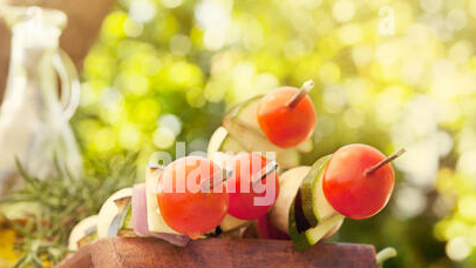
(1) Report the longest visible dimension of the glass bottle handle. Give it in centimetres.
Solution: 5.1
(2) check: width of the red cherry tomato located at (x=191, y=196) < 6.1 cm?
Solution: Yes
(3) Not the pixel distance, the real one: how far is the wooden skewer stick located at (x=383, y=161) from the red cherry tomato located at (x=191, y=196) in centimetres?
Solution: 7.4
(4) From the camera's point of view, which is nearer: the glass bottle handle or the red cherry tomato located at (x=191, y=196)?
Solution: red cherry tomato
